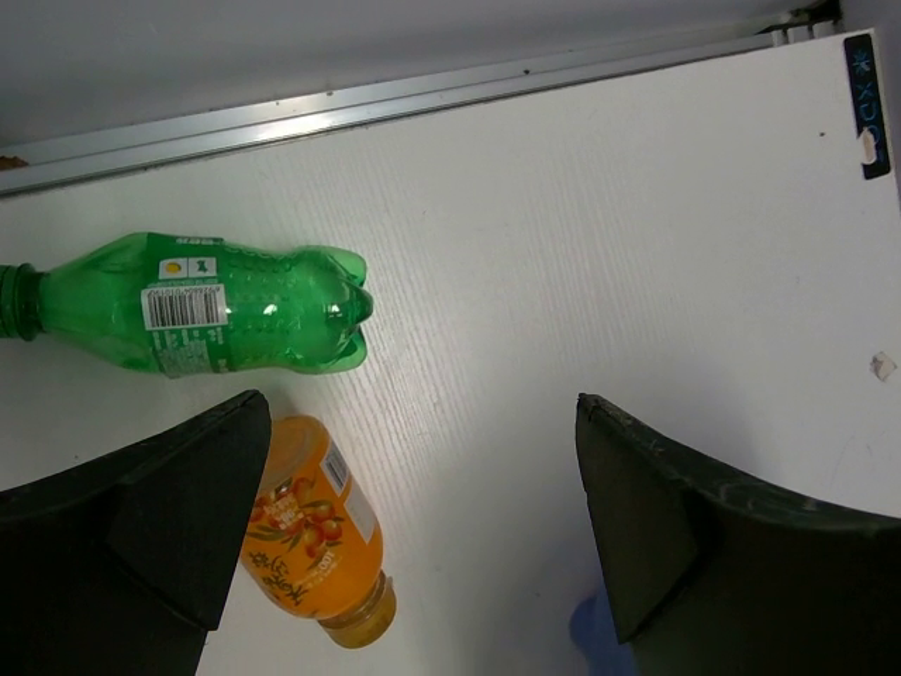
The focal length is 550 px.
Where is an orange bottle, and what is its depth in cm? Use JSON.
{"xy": [311, 549], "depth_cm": 23.3}
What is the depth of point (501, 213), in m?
0.33
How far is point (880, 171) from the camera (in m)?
0.44
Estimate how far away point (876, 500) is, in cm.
46.1
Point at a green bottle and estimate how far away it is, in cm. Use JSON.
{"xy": [155, 303], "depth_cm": 21.8}
